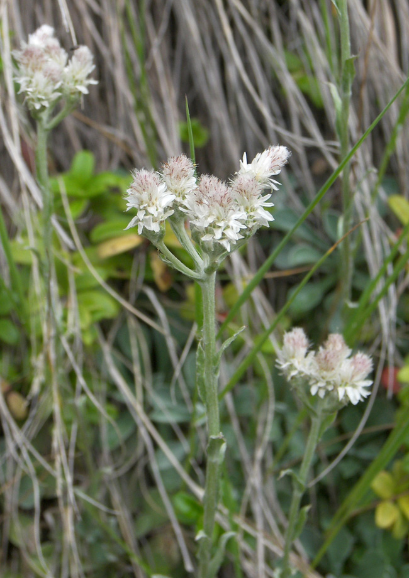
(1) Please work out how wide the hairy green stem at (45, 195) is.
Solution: 2 millimeters.
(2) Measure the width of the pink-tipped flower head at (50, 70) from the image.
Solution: 21 millimeters.
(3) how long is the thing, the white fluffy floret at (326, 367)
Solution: 21 millimeters.
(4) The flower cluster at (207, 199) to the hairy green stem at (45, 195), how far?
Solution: 66 millimeters.
